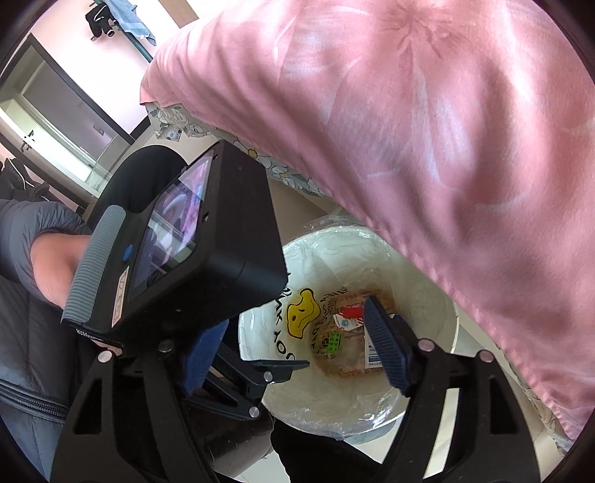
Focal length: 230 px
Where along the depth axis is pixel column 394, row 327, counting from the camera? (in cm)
Around 9.0 centimeters.
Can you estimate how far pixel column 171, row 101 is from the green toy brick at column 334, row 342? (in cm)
Just about 63.3 centimeters.
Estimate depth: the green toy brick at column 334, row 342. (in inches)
The green toy brick at column 334, row 342 sits about 17.8 inches away.
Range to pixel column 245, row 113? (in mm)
158 millimeters.
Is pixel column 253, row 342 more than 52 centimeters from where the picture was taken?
Nope.
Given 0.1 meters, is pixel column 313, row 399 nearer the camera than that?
Nope.
